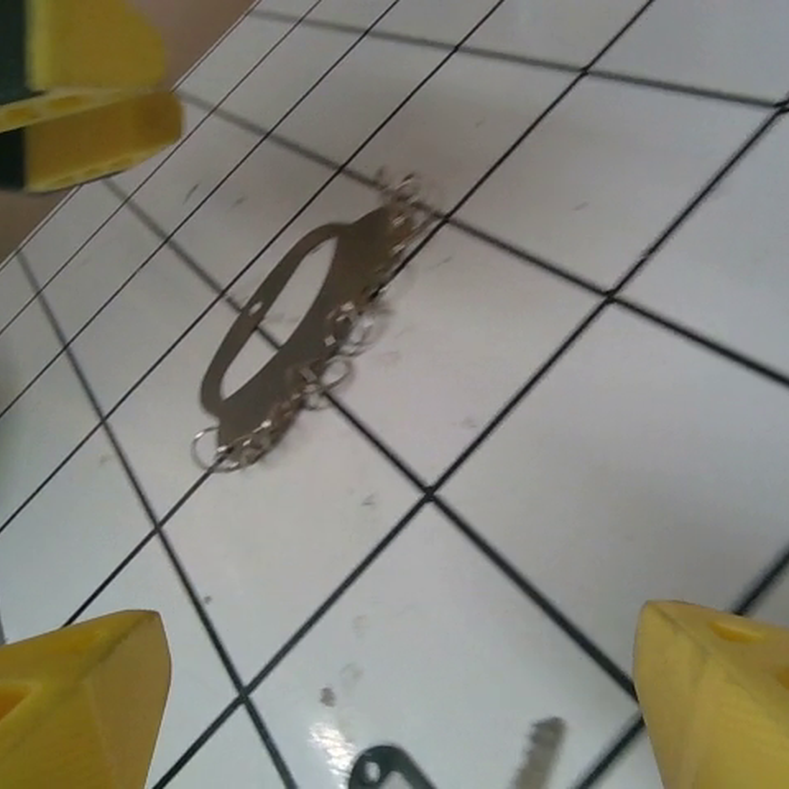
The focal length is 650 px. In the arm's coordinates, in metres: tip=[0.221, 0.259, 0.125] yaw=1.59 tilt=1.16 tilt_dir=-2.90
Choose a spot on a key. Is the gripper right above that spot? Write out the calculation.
Key: pixel (533, 756)
Where the gripper would land: (593, 751)
Offset right in the picture ~ -0.017 m
Offset up in the picture ~ -0.001 m
Picture right, in the arm's axes = (cos(yaw), sin(yaw)) = (cos(1.59), sin(1.59)) = (-0.019, 1.000)
Picture up, in the arm's axes = (-sin(yaw), cos(yaw)) = (-1.000, -0.019)
Move = offset right * picture right + offset up * picture up = -0.017 * (-0.019, 1.000) + (-0.001) * (-1.000, -0.019) = (0.001, -0.017) m
Goal = tip + move = (0.221, 0.259) + (0.001, -0.017) = (0.222, 0.242) m
Length of the move = sqrt(0.001**2 + (-0.017)**2) = 0.017 m
Lined up (within 0.02 m)? 0.017 < 0.02, so yes
